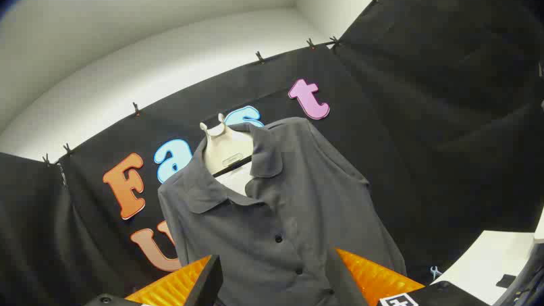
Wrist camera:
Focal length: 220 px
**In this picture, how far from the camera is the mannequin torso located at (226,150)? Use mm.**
about 495 millimetres

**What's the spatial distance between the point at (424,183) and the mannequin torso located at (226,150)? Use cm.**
about 118.6 centimetres

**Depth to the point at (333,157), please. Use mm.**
about 479 millimetres

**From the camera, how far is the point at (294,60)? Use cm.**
about 133.9 centimetres

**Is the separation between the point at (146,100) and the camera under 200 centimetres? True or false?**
true

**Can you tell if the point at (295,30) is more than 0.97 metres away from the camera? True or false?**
true

